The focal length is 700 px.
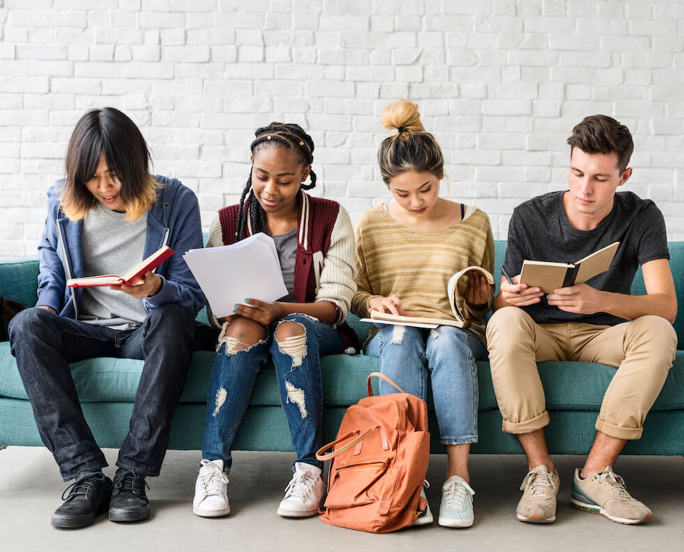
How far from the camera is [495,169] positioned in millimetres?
2947

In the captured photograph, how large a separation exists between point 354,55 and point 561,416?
1.74m

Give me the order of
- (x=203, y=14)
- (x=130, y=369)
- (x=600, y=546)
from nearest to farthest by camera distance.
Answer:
(x=600, y=546), (x=130, y=369), (x=203, y=14)

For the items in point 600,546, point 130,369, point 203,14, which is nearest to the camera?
point 600,546

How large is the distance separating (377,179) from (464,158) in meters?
0.38

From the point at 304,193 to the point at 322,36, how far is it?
105cm

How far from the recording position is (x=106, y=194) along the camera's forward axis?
197cm

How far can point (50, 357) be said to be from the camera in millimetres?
1773

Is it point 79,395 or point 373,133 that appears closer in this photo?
point 79,395

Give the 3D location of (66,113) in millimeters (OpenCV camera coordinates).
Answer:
(-1147, -677, 2925)

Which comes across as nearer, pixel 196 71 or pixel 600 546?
pixel 600 546

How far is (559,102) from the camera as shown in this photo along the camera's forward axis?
293 centimetres

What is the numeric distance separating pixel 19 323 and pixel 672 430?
1732mm

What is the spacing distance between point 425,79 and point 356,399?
1591 mm

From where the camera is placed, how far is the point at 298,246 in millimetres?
2078

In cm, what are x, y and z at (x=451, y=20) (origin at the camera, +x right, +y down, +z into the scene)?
(45, -106, 291)

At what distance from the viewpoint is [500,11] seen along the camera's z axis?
9.57ft

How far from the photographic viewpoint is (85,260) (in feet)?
6.72

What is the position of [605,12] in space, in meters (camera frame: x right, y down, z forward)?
(1.09, -1.09, 2.92)

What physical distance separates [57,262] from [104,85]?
1161mm

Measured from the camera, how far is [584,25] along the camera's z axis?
9.57ft

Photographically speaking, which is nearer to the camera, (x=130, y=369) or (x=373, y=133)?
(x=130, y=369)

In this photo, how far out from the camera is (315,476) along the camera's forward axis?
178cm
